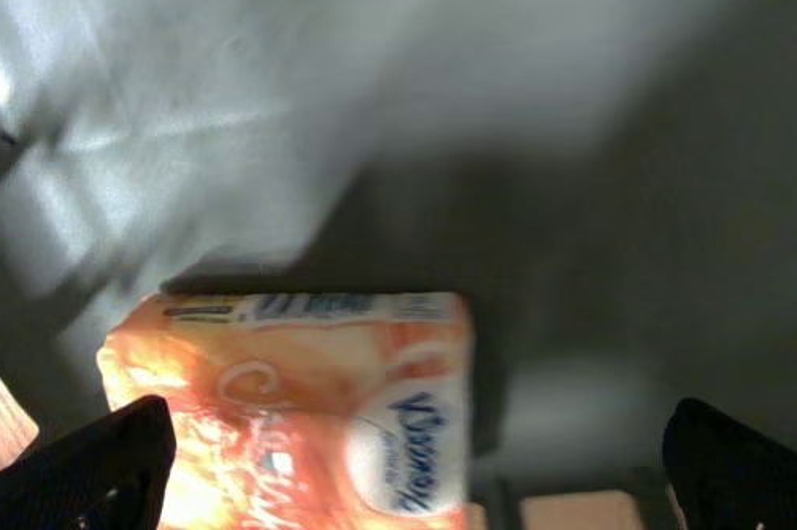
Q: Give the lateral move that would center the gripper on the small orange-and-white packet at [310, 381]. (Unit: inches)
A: left by 0.8 in
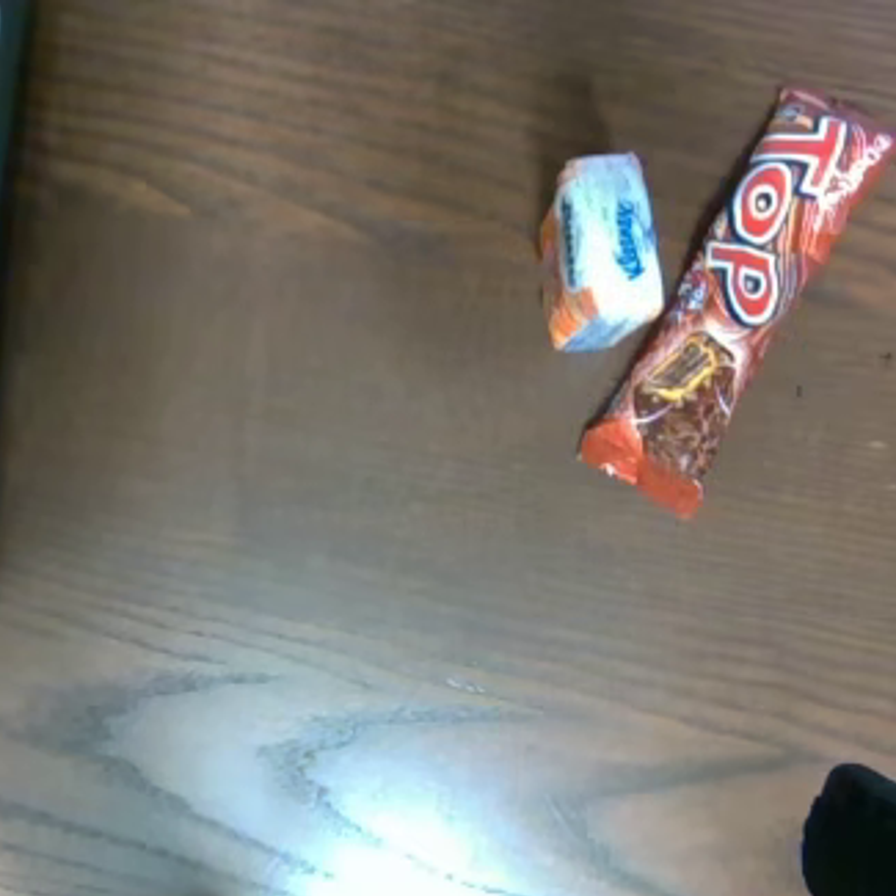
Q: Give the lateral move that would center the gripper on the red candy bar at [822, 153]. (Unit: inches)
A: right by 6.7 in
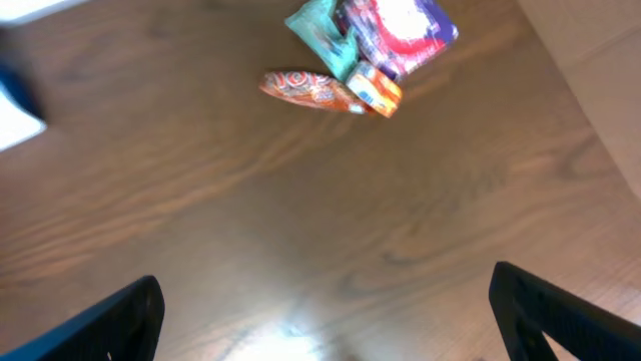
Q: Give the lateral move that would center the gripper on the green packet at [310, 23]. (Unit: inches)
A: left by 0.5 in
